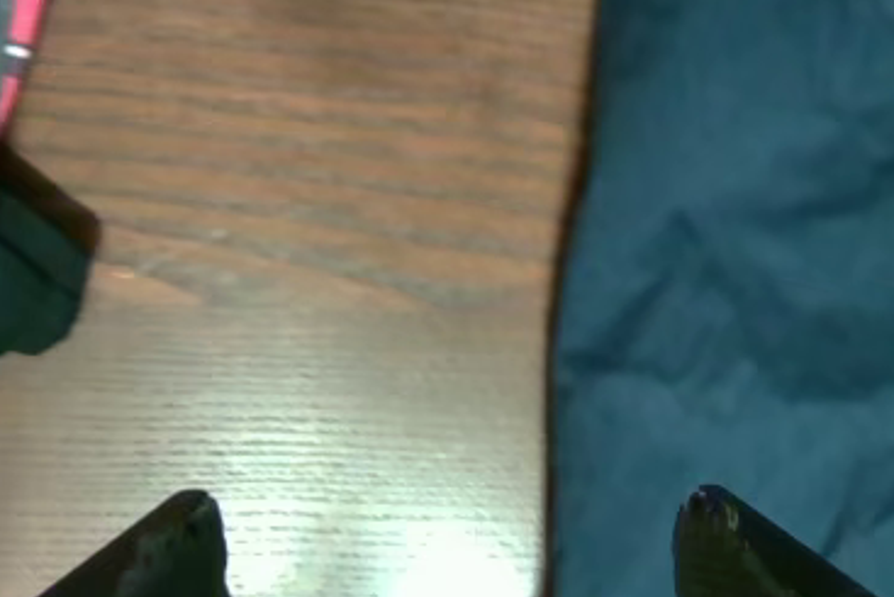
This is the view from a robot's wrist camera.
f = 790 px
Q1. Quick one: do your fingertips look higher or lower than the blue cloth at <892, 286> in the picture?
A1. lower

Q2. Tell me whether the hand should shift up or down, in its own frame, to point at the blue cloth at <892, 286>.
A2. down

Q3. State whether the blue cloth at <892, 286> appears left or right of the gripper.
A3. right

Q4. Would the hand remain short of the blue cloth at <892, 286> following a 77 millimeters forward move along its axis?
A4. yes

